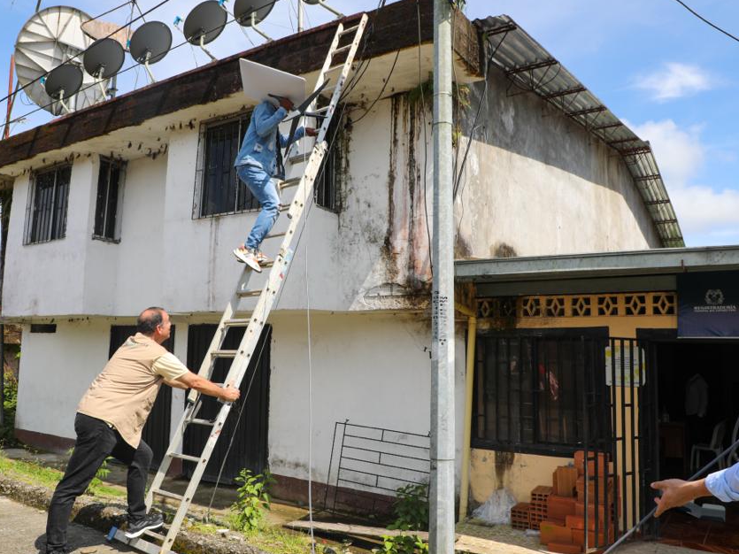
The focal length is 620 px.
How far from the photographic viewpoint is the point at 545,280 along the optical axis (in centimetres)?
669

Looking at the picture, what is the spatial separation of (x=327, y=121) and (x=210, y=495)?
5303mm

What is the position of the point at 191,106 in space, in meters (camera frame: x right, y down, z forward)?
(-2.40, -2.29, 8.27)

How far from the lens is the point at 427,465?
275 inches

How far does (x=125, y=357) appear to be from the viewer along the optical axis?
488 cm

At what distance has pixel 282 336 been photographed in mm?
8439

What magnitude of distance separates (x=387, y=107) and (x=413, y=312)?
8.19 feet

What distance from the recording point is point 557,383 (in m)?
6.74

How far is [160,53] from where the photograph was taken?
9809 mm

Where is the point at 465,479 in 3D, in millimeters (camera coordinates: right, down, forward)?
(1061, 2232, 6887)

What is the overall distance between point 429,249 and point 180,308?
11.6 ft

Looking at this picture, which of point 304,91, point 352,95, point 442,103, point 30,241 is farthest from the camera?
point 30,241

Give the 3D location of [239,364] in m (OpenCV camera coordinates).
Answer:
(-1.03, 0.69, 4.87)

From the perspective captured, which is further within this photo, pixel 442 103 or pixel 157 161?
pixel 157 161

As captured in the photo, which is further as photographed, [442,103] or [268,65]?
[268,65]

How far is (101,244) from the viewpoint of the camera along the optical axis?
997cm

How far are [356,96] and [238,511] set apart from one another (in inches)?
198

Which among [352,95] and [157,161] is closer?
[352,95]

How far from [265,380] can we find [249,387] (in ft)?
0.80

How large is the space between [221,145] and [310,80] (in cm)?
174

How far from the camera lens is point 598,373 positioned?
20.6 ft

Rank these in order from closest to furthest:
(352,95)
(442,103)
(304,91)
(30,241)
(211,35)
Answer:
(442,103) < (304,91) < (352,95) < (211,35) < (30,241)

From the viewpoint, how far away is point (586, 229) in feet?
35.9
